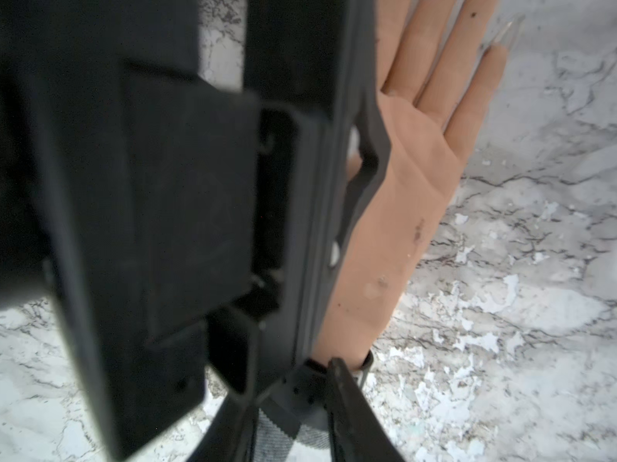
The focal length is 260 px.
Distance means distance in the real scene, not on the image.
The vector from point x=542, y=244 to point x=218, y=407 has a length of 21.7cm.
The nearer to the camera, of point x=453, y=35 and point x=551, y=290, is point x=453, y=35.
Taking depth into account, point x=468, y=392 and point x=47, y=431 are 27.9cm apart.
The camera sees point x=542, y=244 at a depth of 16.1cm.
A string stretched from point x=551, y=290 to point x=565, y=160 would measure 6.9cm.
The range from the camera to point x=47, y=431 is 16.2cm.
